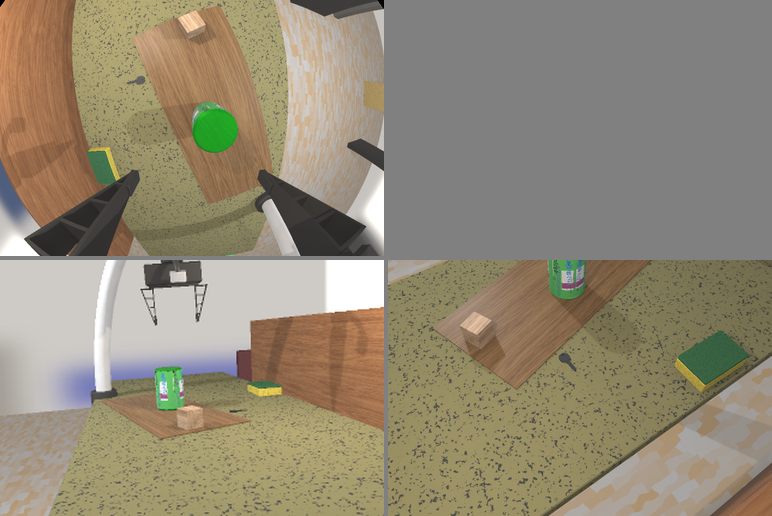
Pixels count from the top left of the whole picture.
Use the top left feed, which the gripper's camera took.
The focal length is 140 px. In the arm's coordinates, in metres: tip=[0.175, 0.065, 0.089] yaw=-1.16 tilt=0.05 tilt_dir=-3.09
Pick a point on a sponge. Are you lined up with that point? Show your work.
Sponge: at (103, 165)
Where the gripper would land: (196, 132)
Error right in the picture: about -0.250 m
Error up in the picture: about -0.125 m
Picture right, in the arm's axes = (cos(yaw), sin(yaw)) = (cos(-1.16), sin(-1.16)) = (0.399, -0.917)
Picture up, in the arm's axes = (-sin(yaw), cos(yaw)) = (0.917, 0.399)
Move = error right * picture right + error up * picture up = -0.250 * (0.399, -0.917) + (-0.125) * (0.917, 0.399) = (-0.214, 0.179) m
Goal = tip + move = (0.175, 0.065) + (-0.214, 0.179) = (-0.039, 0.244) m
Distance to move = sqrt((-0.214)^2 + 0.179^2) = 0.279 m
Lined up (within 0.02 m)? 0.279 >= 0.02, so no
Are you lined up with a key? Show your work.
Key: at (138, 80)
Where the gripper would land: (196, 132)
Error right in the picture: about -0.131 m
Error up in the picture: about 0.088 m
Picture right, in the arm's axes = (cos(yaw), sin(yaw)) = (cos(-1.16), sin(-1.16)) = (0.399, -0.917)
Picture up, in the arm's axes = (-sin(yaw), cos(yaw)) = (0.917, 0.399)
Move = error right * picture right + error up * picture up = -0.131 * (0.399, -0.917) + 0.088 * (0.917, 0.399) = (0.028, 0.155) m
Goal = tip + move = (0.175, 0.065) + (0.028, 0.155) = (0.203, 0.220) m
Distance to move = sqrt(0.028^2 + 0.155^2) = 0.158 m
Lined up (within 0.02 m)? 0.158 >= 0.02, so no
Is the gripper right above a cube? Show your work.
Cube: at (191, 24)
Where the gripper would land: (196, 132)
Error right in the picture: about -0.011 m
Error up in the picture: about 0.199 m
Picture right, in the arm's axes = (cos(yaw), sin(yaw)) = (cos(-1.16), sin(-1.16)) = (0.399, -0.917)
Picture up, in the arm's axes = (-sin(yaw), cos(yaw)) = (0.917, 0.399)
Move = error right * picture right + error up * picture up = -0.011 * (0.399, -0.917) + 0.199 * (0.917, 0.399) = (0.178, 0.089) m
Goal = tip + move = (0.175, 0.065) + (0.178, 0.089) = (0.353, 0.154) m
Distance to move = sqrt(0.178^2 + 0.089^2) = 0.199 m
Lined up (within 0.02 m)? 0.199 >= 0.02, so no
